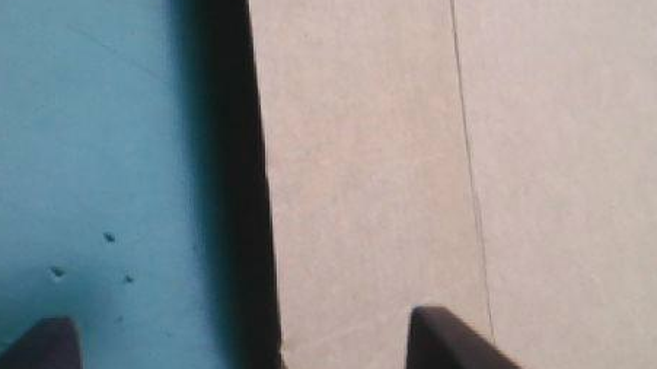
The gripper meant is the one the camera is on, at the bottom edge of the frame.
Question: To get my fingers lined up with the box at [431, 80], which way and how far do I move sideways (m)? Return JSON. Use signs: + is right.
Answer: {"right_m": 0.061}

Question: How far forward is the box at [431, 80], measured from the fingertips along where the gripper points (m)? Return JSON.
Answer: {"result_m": 0.120}

